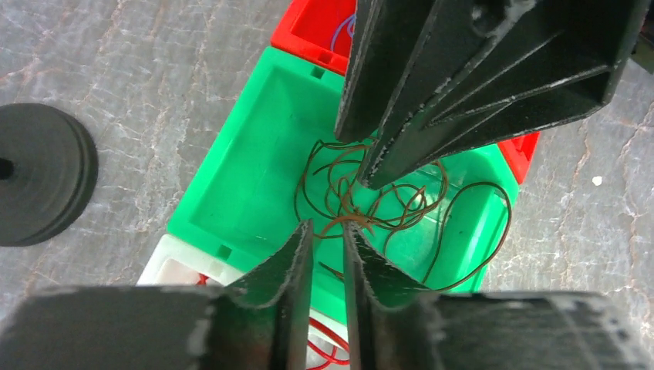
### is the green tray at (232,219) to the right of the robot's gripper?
no

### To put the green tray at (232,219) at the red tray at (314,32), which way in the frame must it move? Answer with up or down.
up

